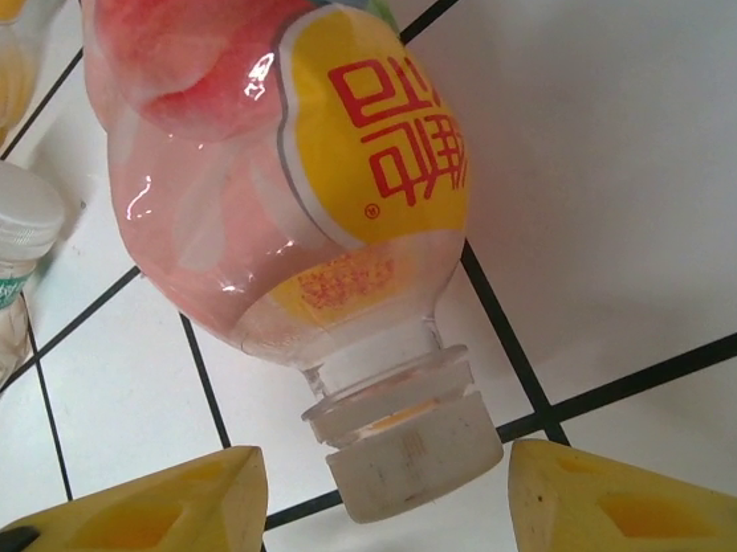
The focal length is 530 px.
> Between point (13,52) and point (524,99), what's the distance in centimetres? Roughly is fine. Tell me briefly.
Looks like 22 centimetres.
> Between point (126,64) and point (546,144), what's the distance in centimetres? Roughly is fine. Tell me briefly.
Looks like 8 centimetres.
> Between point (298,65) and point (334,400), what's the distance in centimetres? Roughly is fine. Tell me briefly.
Looks like 5 centimetres.
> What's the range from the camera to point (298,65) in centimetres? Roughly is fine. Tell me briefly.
Looks like 7 centimetres.
